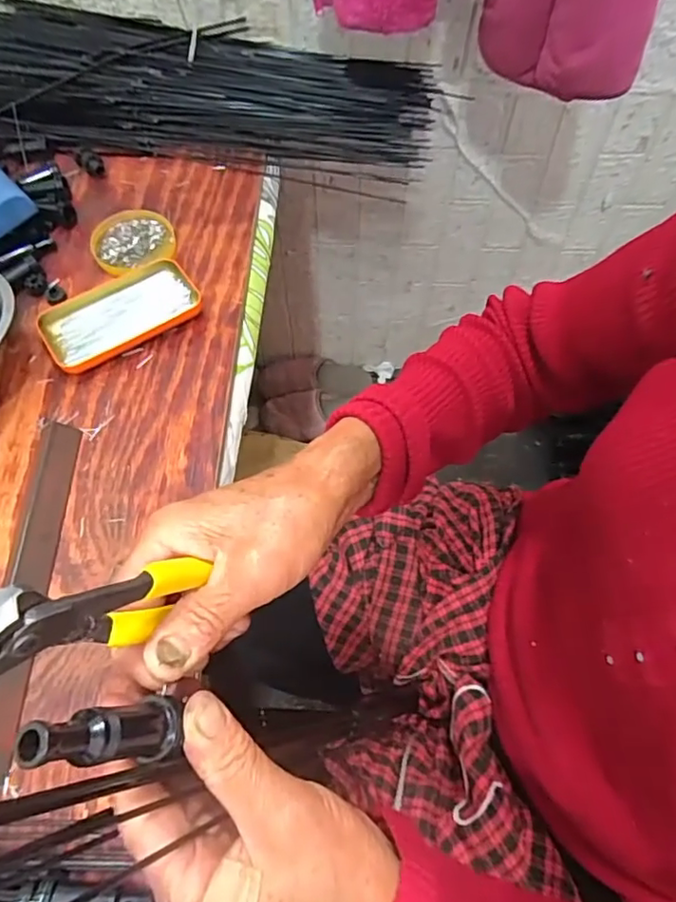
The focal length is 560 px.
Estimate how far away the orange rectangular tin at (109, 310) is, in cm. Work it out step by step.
Edge pixels: (47, 350), (189, 279)
True span: about 15.1 cm
Span in pixels = sqrt((189 - 47)^2 + (350 - 279)^2) = 159 px
Depth = focal length * true span / span in pixels = 560 * 15.1 / 159 = 53.2 cm
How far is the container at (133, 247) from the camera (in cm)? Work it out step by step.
Edge pixels: (91, 253), (173, 227)
True span: about 8.9 cm
Span in pixels = sqrt((173 - 91)^2 + (253 - 227)^2) = 86 px
Depth = focal length * true span / span in pixels = 560 * 8.9 / 86 = 58.0 cm
